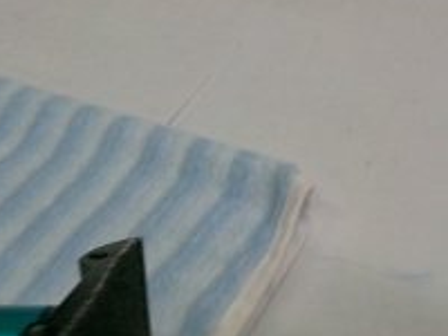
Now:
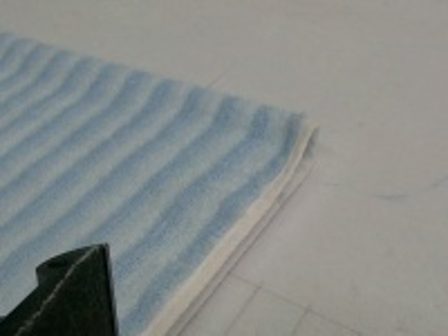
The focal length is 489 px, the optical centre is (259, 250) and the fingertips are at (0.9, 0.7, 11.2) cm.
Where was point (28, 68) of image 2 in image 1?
out of view
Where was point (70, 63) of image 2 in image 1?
[5, 97]
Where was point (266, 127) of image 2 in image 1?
[246, 182]
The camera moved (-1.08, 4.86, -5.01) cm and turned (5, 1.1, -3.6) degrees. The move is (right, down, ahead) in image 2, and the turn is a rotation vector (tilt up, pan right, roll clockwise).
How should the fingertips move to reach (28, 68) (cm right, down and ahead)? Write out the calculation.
Same point in image 1: out of view, so can't triangulate
Depth ~ 28.8 cm
Right of the camera = (x - centre x) * depth / focal length = (28 - 259) * 28.8 / 489 = -13.6 cm
Down from the camera = (y - centre y) * depth / focal length = (68 - 250) * 28.8 / 489 = -10.7 cm
Offset = (right, down, depth) - fingertips = (-13.6, -10.7, 28.8) - (0.9, 0.7, 11.2) = (-14.5, -11.4, 17.6) cm
Between the fingers? no
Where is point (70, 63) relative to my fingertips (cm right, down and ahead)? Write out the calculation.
Same point in image 1: (5, 97)
Lens distortion: small
With the camera's turn undone = (5, 97) rotated by (-5, -1.1, 3.6) degrees = (8, 126)
Shift in y = 126 - 63 = 63 px
Pixels from centre = 126 - 250 = -124 px
Depth = (focal length * move down - pixels from centre * move ahead) / shift = (489 * 4.86 - (-124) * (-5.01)) / 63 = (2376.54 - 621.24) / 63 = 1755.3 / 63 = 27.9 cm
Right of the camera = (x - centre x) * depth / focal length = (70 - 259) * 27.9 / 489 = -10.8 cm
Down from the camera = (y - centre y) * depth / focal length = (63 - 250) * 27.9 / 489 = -10.7 cm
Offset = (right, down, depth) - fingertips = (-10.8, -10.7, 27.9) - (0.9, 0.7, 11.2) = (-11.7, -11.4, 16.7) cm
Between the fingers? no
